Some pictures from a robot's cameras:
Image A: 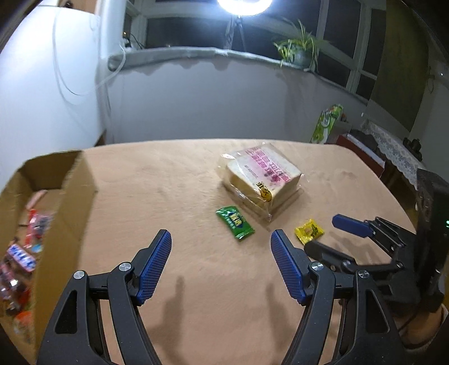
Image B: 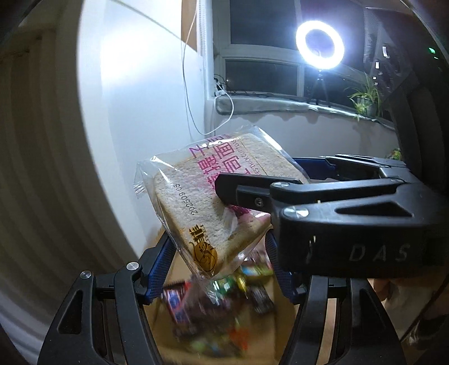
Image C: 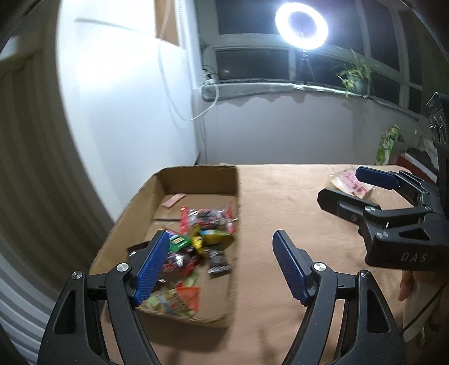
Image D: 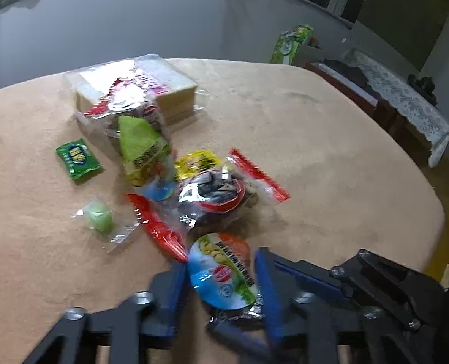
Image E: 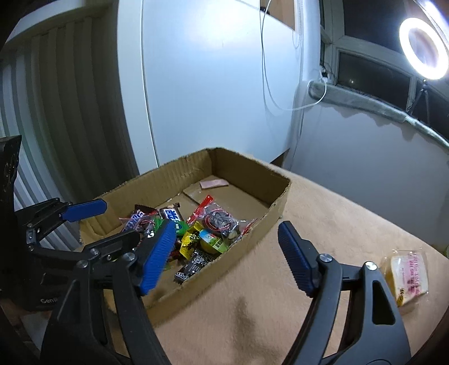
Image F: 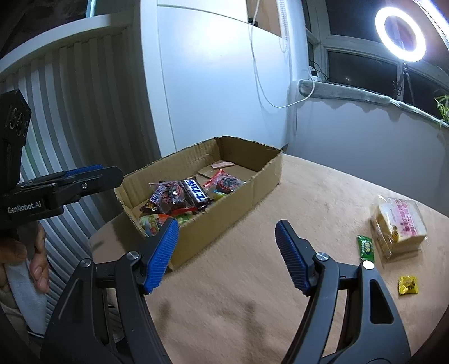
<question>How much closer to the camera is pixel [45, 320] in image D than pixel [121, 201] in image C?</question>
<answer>18.6 cm.</answer>
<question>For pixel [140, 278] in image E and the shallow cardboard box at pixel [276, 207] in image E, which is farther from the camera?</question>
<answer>The shallow cardboard box at pixel [276, 207] in image E.</answer>
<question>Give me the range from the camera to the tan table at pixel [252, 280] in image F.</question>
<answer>Approx. 16.5 cm.</answer>
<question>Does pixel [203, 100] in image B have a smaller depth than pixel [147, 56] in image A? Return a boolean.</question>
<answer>False</answer>
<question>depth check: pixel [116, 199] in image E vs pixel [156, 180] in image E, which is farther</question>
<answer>Pixel [156, 180] in image E.</answer>
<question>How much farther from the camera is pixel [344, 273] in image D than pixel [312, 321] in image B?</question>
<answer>7.0 cm.</answer>
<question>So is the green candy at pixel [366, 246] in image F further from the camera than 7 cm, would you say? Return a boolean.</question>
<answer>True</answer>
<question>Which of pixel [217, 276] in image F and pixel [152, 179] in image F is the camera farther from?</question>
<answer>Pixel [152, 179] in image F.</answer>
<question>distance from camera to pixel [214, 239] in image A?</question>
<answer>Approx. 18.2 cm.</answer>
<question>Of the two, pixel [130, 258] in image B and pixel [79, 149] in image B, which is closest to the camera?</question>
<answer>Pixel [79, 149] in image B.</answer>
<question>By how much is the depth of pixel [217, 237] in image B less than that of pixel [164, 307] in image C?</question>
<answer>5.6 cm.</answer>
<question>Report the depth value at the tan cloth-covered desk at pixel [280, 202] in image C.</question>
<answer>Approx. 31.3 cm.</answer>
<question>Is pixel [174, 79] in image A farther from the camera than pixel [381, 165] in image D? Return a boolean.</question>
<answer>True</answer>
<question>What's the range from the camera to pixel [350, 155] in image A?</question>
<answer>Approx. 40.2 cm.</answer>
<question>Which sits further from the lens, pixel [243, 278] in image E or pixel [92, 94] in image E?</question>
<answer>Pixel [92, 94] in image E.</answer>
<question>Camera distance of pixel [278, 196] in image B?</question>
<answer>Approx. 6.4 cm.</answer>
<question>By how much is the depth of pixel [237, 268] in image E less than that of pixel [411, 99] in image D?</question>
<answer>63.4 cm.</answer>
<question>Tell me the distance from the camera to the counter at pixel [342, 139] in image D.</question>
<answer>Approx. 28.0 cm.</answer>
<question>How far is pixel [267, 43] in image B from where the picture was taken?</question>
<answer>Approx. 105.7 cm.</answer>
